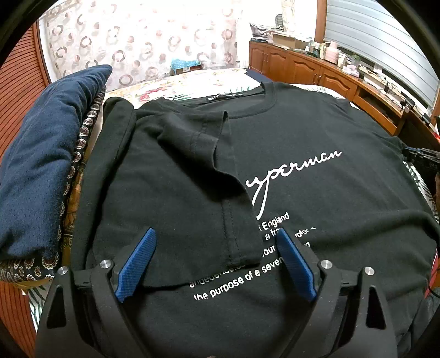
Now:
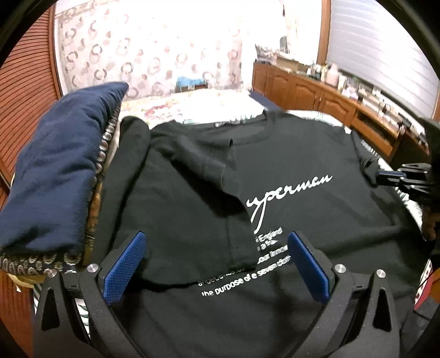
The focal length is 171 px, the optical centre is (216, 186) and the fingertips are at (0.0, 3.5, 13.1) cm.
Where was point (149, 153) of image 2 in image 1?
[134, 134]
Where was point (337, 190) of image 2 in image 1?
[348, 167]
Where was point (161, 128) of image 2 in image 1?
[148, 106]
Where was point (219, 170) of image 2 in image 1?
[210, 146]
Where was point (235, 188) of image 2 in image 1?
[231, 166]
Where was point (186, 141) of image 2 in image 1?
[174, 117]
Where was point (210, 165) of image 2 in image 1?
[199, 141]
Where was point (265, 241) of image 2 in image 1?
[270, 229]
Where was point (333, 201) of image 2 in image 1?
[345, 180]
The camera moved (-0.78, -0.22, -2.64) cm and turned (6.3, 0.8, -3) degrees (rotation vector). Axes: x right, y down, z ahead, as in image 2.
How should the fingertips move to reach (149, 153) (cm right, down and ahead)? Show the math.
In image 1: (134, 134)
Lens distortion: too large to triangulate
Depth by eye ≈ 20.6 cm
Right of the camera ≈ -8.7 cm
Down from the camera ≈ -4.3 cm
Offset = (right, down, depth) - fingertips = (-8.7, -4.3, 20.6) - (0.0, 3.5, 13.1) = (-8.7, -7.8, 7.5) cm
Would the fingertips close on that exact spot? no
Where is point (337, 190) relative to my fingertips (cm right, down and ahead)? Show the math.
In image 1: (348, 167)
Lens distortion: too large to triangulate
Depth by eye ≈ 18.3 cm
Right of the camera ≈ 15.9 cm
Down from the camera ≈ 0.5 cm
Offset = (right, down, depth) - fingertips = (15.9, 0.5, 18.3) - (0.0, 3.5, 13.1) = (15.9, -3.0, 5.2) cm
Would the fingertips close on that exact spot? no
